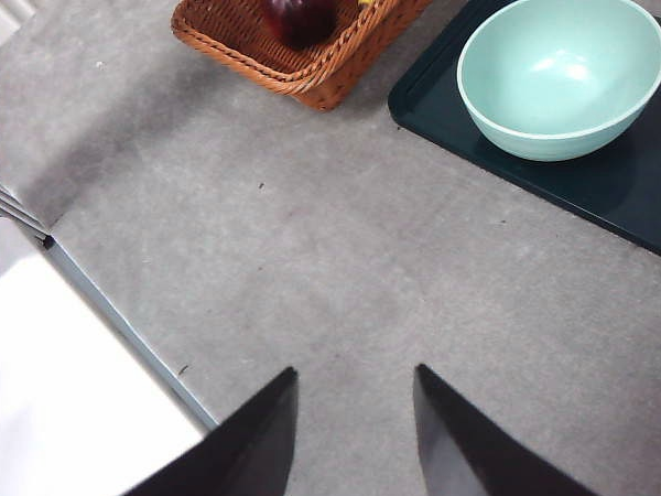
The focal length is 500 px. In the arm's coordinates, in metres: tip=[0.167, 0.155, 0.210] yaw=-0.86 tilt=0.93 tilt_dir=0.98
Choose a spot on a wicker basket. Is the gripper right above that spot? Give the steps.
Wicker basket: pixel (226, 30)
Where the gripper would land: (463, 473)
Offset right in the picture: about -0.176 m
Offset up in the picture: about 0.387 m
Picture right, in the arm's axes = (cos(yaw), sin(yaw)) = (cos(-0.86), sin(-0.86)) = (0.652, -0.758)
Picture up, in the arm's axes = (-sin(yaw), cos(yaw)) = (0.758, 0.652)
Move = offset right * picture right + offset up * picture up = -0.176 * (0.652, -0.758) + 0.387 * (0.758, 0.652) = (0.179, 0.386) m
Goal = tip + move = (0.167, 0.155) + (0.179, 0.386) = (0.346, 0.541) m
Length of the move = sqrt(0.179^2 + 0.386^2) = 0.425 m
Lined up (within 0.02 m)? 0.425 >= 0.02, so no
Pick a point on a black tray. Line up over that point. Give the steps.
Black tray: pixel (635, 186)
Where the gripper would land: (463, 473)
Offset right in the picture: about 0.125 m
Offset up in the picture: about 0.163 m
Picture right, in the arm's axes = (cos(yaw), sin(yaw)) = (cos(-0.86), sin(-0.86)) = (0.652, -0.758)
Picture up, in the arm's axes = (-sin(yaw), cos(yaw)) = (0.758, 0.652)
Move = offset right * picture right + offset up * picture up = 0.125 * (0.652, -0.758) + 0.163 * (0.758, 0.652) = (0.205, 0.012) m
Goal = tip + move = (0.167, 0.155) + (0.205, 0.012) = (0.372, 0.167) m
Length of the move = sqrt(0.205^2 + 0.012^2) = 0.205 m
Already lined up (within 0.02 m)? 0.205 >= 0.02, so no
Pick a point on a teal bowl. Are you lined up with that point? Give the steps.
Teal bowl: pixel (559, 74)
Where the gripper would land: (463, 473)
Offset right in the picture: about 0.097 m
Offset up in the picture: about 0.260 m
Picture right, in the arm's axes = (cos(yaw), sin(yaw)) = (cos(-0.86), sin(-0.86)) = (0.652, -0.758)
Picture up, in the arm's axes = (-sin(yaw), cos(yaw)) = (0.758, 0.652)
Move = offset right * picture right + offset up * picture up = 0.097 * (0.652, -0.758) + 0.260 * (0.758, 0.652) = (0.260, 0.096) m
Goal = tip + move = (0.167, 0.155) + (0.260, 0.096) = (0.427, 0.251) m
Length of the move = sqrt(0.260^2 + 0.096^2) = 0.277 m
Lined up (within 0.02 m)? 0.277 >= 0.02, so no
